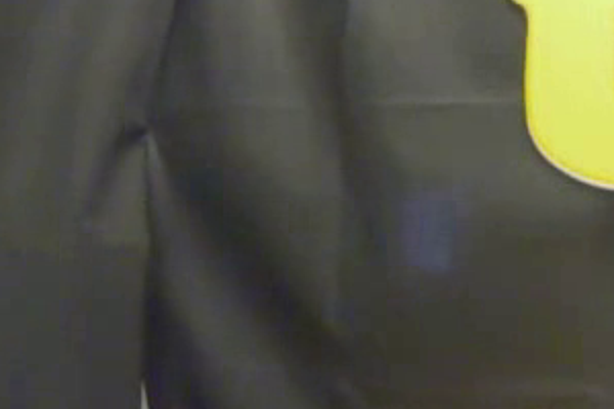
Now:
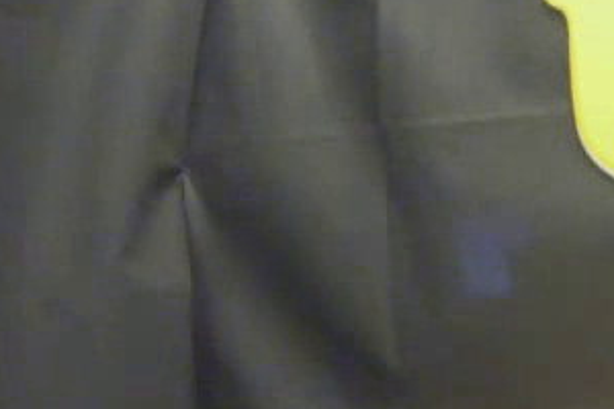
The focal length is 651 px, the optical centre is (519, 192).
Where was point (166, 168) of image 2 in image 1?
[133, 128]
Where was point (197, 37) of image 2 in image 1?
[172, 5]
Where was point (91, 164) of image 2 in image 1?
[62, 123]
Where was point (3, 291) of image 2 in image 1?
out of view
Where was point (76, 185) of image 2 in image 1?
[47, 142]
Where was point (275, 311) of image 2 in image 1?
[225, 275]
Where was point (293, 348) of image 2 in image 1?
[240, 311]
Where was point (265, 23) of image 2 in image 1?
out of view
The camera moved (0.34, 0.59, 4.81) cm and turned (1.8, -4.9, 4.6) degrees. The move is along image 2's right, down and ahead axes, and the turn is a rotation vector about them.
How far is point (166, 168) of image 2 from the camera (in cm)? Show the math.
Same point in image 1: (133, 128)
Lens distortion: too large to triangulate
Estimated depth: about 83.6 cm
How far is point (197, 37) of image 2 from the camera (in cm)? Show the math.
Same point in image 1: (172, 5)
Lens distortion: too large to triangulate
Estimated depth: about 90.2 cm
